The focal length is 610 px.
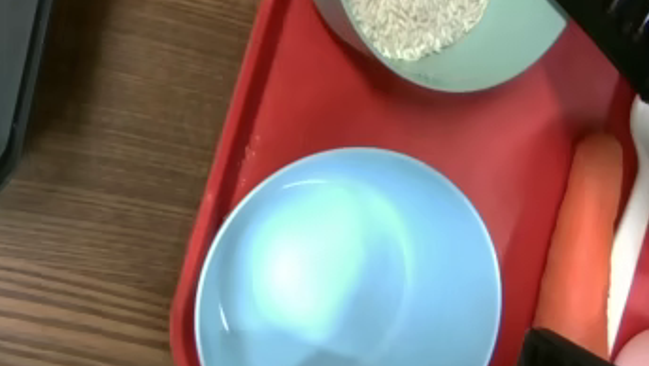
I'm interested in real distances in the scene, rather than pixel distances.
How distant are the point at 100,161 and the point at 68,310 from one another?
0.205 ft

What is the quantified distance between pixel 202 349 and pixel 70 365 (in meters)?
0.070

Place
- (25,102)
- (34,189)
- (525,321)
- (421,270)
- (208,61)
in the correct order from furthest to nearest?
1. (525,321)
2. (421,270)
3. (208,61)
4. (34,189)
5. (25,102)

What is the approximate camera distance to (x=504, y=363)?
312 millimetres

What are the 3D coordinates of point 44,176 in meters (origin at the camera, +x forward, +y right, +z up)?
(0.232, -0.112, 0.002)

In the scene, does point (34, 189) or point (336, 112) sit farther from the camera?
point (336, 112)

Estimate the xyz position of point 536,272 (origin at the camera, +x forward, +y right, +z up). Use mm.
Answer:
(315, 99, -42)

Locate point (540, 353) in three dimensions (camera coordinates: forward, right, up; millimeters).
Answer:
(96, 31, -24)

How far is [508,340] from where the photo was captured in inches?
12.30

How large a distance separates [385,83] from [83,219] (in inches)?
5.64

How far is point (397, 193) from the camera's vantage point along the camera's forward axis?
0.261 metres

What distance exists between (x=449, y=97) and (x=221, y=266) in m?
0.129

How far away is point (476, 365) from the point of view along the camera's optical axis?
25.2cm

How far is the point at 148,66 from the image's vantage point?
243 millimetres

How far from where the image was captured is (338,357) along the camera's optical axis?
0.278 metres

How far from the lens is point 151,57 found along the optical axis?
243 mm

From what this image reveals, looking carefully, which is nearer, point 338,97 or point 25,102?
point 25,102

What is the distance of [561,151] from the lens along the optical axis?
1.031 feet

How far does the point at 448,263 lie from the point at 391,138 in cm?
5.9

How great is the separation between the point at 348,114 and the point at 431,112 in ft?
0.132

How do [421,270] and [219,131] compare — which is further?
[421,270]

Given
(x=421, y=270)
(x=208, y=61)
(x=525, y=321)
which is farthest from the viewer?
(x=525, y=321)

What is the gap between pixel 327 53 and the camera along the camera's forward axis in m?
0.267
